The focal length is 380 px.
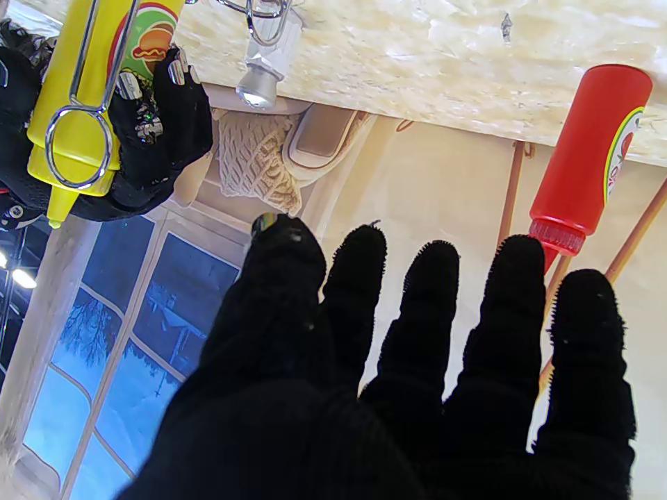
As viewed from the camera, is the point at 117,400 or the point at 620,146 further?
the point at 117,400

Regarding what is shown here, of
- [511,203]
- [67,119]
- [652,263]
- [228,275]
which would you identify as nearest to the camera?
[67,119]

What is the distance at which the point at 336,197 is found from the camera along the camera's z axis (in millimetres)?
603

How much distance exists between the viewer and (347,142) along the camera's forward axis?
616 mm

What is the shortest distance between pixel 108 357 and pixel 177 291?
8.13 inches

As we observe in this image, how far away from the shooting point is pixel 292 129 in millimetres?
672

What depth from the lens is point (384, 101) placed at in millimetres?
503

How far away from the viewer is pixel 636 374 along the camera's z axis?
37.4 cm

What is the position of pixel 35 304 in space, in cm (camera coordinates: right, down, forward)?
(-67.2, 12.5, 91.9)

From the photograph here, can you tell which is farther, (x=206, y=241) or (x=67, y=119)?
(x=206, y=241)

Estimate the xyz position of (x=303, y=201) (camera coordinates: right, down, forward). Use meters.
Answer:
(-0.046, -0.080, 0.630)

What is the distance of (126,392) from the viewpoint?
2.325ft

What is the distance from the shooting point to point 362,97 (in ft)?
1.700

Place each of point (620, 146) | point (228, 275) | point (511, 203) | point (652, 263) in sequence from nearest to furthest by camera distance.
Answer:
point (620, 146) → point (652, 263) → point (511, 203) → point (228, 275)

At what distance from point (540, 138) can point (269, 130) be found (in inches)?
17.91

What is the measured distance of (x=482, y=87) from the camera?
13.87 inches

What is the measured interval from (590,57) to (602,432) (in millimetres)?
261

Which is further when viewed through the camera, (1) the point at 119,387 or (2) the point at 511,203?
(1) the point at 119,387

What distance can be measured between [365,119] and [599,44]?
1.328ft

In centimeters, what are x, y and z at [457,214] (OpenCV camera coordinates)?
(17.2, -4.8, 51.1)

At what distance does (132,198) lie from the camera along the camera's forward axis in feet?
0.778

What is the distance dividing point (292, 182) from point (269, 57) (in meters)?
0.309
